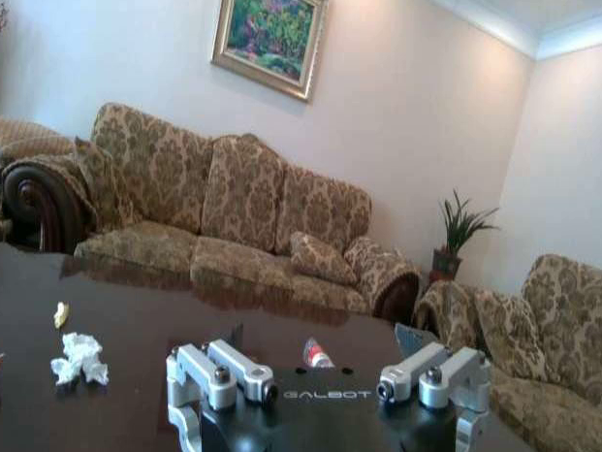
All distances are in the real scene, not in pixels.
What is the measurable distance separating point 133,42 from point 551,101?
371.5 cm

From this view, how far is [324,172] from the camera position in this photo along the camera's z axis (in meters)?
2.83

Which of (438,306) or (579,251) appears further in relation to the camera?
(579,251)

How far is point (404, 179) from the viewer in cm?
303.0

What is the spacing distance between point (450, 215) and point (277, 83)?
1.83 m

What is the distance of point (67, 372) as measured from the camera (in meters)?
0.66

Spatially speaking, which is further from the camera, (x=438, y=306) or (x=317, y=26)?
(x=317, y=26)

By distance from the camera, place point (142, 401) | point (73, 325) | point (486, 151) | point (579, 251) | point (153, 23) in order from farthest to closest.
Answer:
1. point (486, 151)
2. point (579, 251)
3. point (153, 23)
4. point (73, 325)
5. point (142, 401)

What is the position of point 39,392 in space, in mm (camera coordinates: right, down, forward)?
(-519, 248, 618)

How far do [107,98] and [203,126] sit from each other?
69.3 cm

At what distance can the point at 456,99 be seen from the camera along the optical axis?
3.05m

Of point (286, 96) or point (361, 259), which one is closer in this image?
point (361, 259)

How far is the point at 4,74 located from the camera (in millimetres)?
2147

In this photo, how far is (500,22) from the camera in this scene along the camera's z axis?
3047mm

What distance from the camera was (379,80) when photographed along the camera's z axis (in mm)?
2837

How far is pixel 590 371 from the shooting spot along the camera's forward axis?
166.8 cm

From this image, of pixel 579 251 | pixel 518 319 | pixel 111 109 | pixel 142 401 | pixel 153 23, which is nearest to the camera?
pixel 142 401

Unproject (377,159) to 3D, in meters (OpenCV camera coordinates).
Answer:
(0.714, -0.466, 2.934)

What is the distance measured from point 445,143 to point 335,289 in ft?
6.07

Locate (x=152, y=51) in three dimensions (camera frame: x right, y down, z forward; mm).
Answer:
(-1117, -983, 2360)

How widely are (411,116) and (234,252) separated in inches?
77.70

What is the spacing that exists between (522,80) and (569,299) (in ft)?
6.88

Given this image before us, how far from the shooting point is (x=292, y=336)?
1.16 metres
